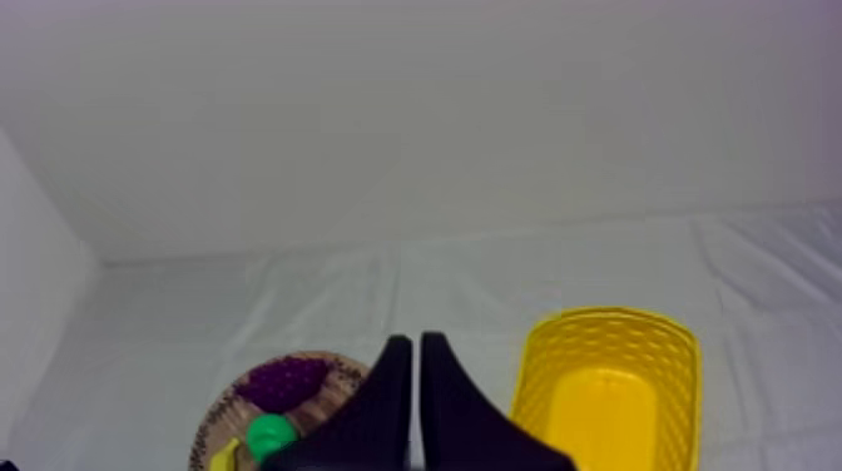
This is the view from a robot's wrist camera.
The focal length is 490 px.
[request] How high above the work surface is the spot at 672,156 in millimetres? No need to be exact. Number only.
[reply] 99
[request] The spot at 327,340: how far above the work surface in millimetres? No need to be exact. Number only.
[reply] 0
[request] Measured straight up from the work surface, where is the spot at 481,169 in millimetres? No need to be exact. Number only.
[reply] 106
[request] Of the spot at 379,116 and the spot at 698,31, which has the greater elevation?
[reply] spot at 698,31
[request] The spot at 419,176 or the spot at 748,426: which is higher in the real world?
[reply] spot at 419,176
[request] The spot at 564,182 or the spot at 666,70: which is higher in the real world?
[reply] spot at 666,70
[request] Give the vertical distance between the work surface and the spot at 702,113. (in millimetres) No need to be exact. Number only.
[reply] 162
